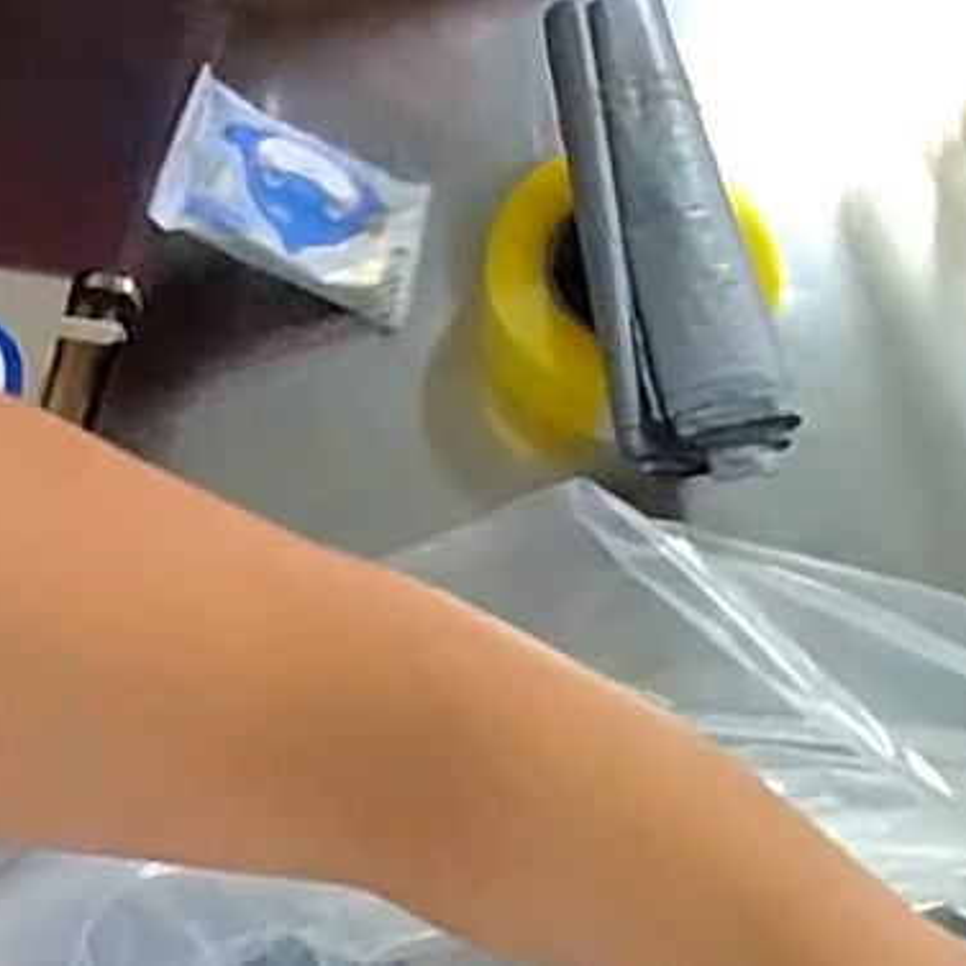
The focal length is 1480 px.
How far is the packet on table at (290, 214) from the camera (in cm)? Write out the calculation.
Edge pixels: (167, 148), (420, 260)
Physical span ≈ 13.8 cm
Span in pixels = √((420 − 167)² + (260 − 148)²) = 277 px
Distance from the camera = focal length × physical span ÷ span in pixels = 1480 × 13.8 ÷ 277 = 73.7 cm
